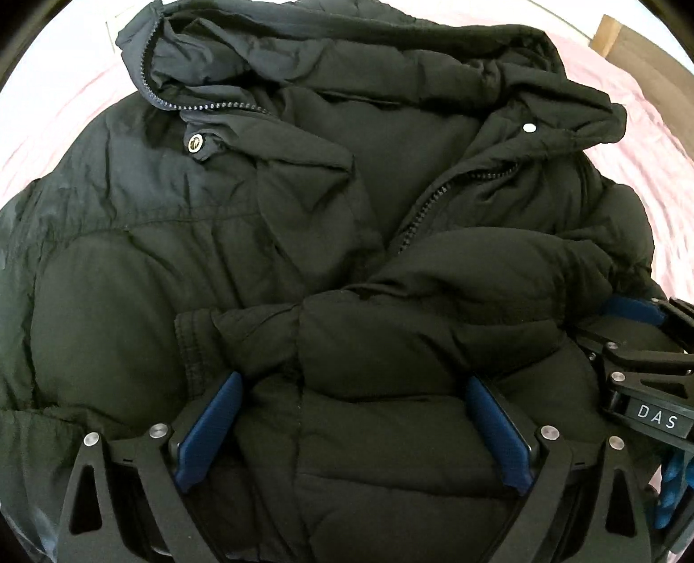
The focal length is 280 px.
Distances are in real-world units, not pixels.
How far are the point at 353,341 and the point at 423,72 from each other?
18.5 centimetres

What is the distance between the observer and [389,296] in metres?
0.095

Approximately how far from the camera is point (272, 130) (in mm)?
120

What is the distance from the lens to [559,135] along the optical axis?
0.393ft

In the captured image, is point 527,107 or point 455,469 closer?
point 455,469

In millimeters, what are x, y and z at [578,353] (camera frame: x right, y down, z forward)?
(102, 30, 86)

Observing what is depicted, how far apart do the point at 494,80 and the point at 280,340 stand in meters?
0.219

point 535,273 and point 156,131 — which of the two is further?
point 156,131

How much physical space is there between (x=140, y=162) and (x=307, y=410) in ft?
0.490

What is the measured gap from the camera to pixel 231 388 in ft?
0.298

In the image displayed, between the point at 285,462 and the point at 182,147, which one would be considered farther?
the point at 182,147

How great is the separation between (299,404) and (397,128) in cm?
14.9

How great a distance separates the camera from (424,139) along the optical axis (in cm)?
13.7

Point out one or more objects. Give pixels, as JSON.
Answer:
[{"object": "pink bed sheet", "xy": [652, 144]}, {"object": "black puffer jacket", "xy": [268, 217]}]

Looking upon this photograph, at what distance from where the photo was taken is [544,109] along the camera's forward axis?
12.3 cm

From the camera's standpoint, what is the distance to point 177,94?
114 mm

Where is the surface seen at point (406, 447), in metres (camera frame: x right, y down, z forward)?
(0.018, 0.050, 0.071)

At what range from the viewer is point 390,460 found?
0.222 feet
